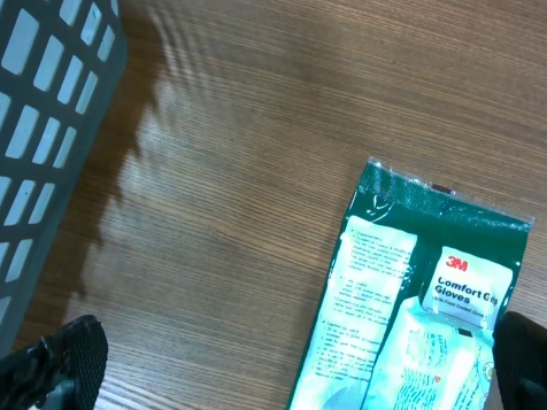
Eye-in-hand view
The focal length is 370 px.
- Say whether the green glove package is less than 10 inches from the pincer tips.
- Yep
